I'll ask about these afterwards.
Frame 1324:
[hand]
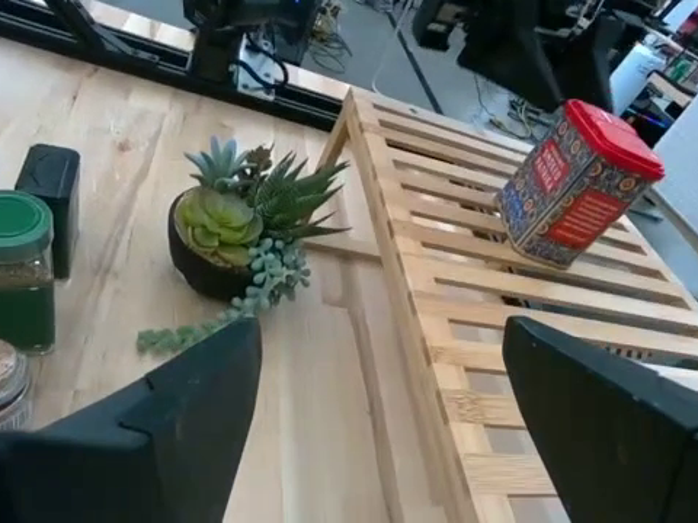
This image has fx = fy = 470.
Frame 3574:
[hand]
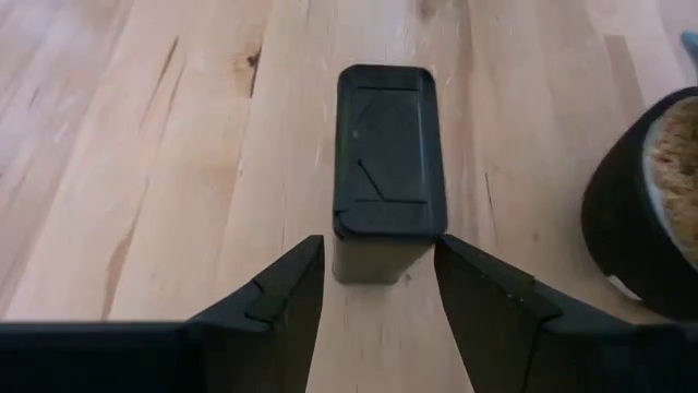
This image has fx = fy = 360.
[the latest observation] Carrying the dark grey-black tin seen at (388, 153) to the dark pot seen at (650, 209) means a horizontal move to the right in the frame.
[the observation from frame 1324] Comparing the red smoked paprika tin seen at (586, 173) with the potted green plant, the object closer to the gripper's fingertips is the red smoked paprika tin.
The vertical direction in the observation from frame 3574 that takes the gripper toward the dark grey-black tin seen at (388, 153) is up.
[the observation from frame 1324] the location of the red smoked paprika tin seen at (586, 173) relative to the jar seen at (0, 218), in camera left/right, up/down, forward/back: 308 mm right, 24 mm up and 2 mm forward
